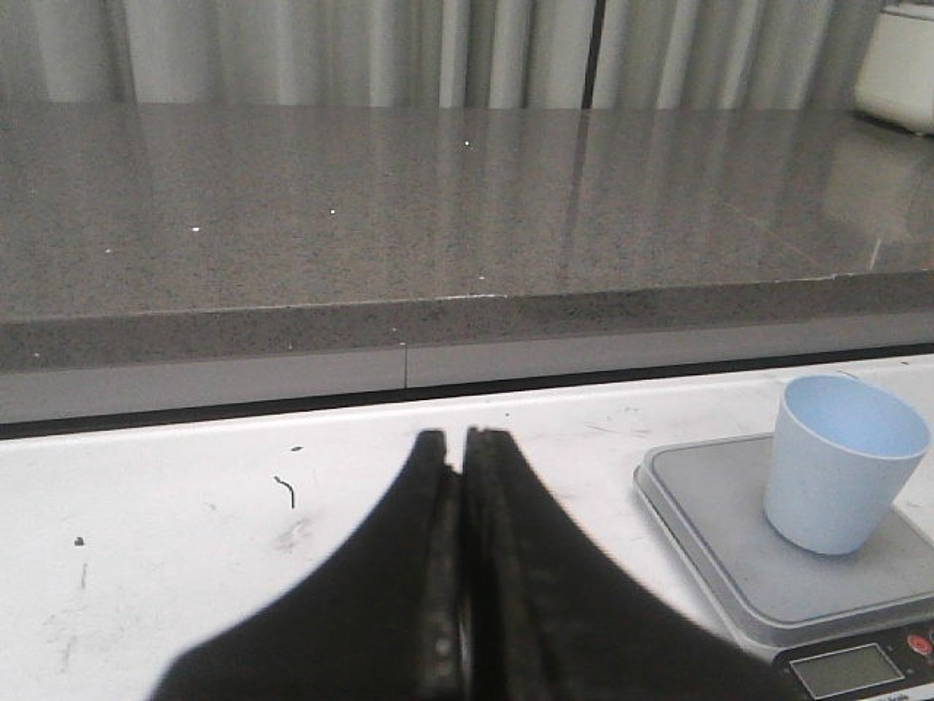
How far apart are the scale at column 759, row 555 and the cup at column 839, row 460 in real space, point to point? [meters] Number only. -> 0.077
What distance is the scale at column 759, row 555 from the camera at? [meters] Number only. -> 0.410
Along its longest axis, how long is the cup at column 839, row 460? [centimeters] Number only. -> 10.1
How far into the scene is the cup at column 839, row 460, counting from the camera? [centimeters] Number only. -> 37.0
